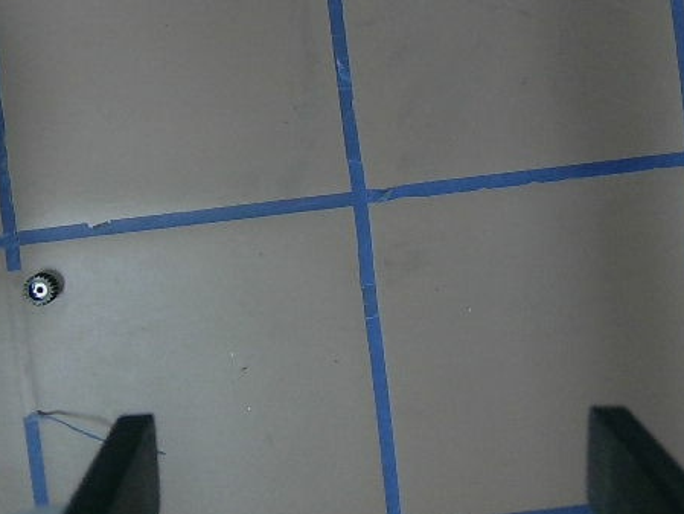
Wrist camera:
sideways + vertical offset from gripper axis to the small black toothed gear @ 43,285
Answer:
left: 20.1 cm; down: 5.8 cm
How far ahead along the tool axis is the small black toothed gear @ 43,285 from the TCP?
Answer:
32.5 cm
